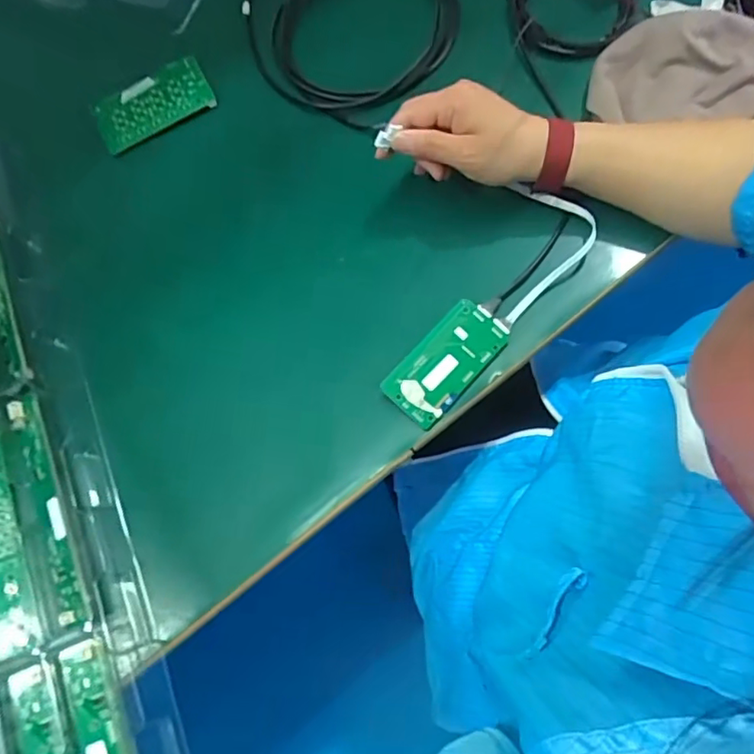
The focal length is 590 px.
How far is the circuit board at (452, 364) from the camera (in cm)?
44.8
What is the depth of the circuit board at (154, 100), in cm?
54.2
